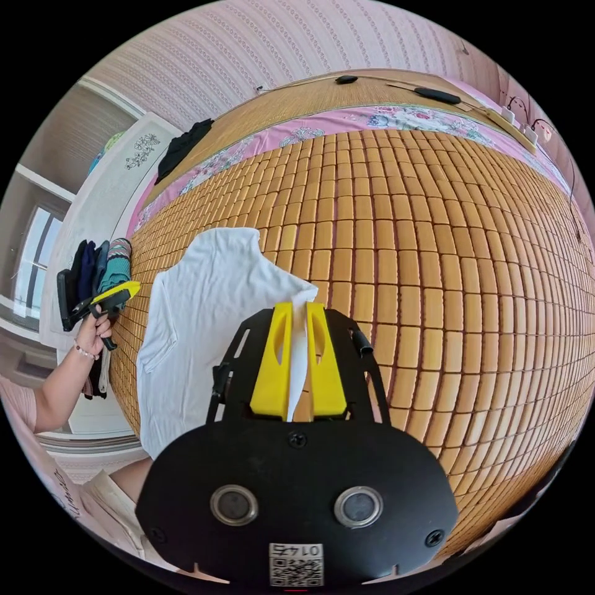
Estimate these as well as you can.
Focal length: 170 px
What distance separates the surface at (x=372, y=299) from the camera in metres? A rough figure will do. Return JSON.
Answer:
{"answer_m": 0.16}
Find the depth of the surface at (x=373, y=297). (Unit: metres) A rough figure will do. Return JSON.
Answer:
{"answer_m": 0.16}
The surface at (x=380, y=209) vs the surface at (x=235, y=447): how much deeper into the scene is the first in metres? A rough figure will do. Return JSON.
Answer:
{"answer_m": 0.14}
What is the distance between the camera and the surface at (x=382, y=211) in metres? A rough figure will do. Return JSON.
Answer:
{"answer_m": 0.17}
